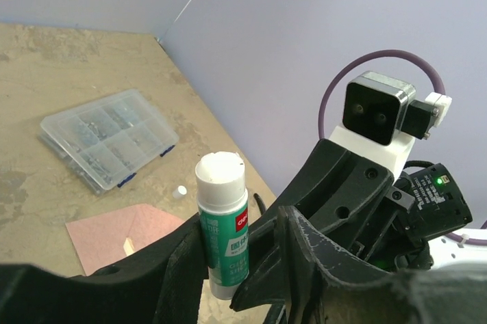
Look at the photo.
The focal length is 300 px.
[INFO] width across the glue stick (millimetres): 18
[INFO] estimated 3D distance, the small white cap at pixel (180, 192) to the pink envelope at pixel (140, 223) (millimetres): 104
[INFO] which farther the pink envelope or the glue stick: pink envelope
